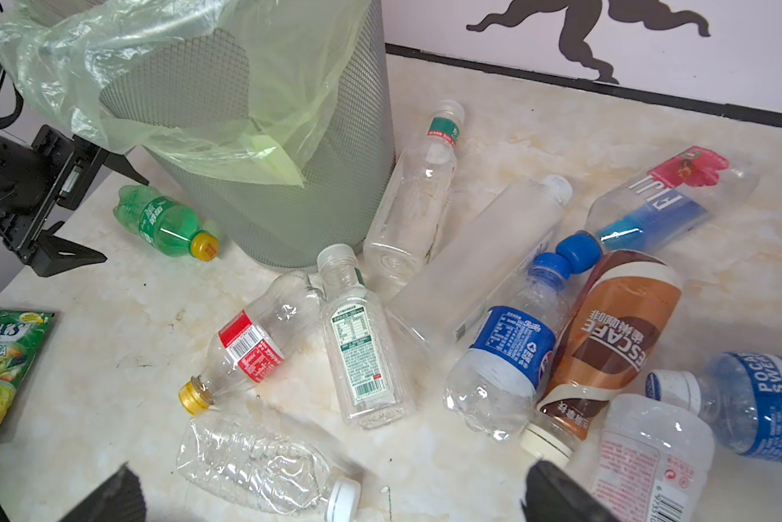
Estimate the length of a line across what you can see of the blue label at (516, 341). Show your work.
Physical span ≈ 3.9 cm
Opposite edges: (506, 361), (531, 317)
Span in pixels = √((531 - 506)² + (361 - 317)²) = 51 px
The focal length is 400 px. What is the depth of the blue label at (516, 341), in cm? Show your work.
Depth = focal length × physical span / span in pixels = 400 × 3.9 / 51 = 30.6 cm
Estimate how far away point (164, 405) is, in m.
0.416
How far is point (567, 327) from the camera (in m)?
0.313
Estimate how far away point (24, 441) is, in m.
0.437
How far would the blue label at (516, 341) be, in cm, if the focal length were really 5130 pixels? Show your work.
Depth = focal length × physical span / span in pixels = 5130 × 3.9 / 51 = 392.3 cm
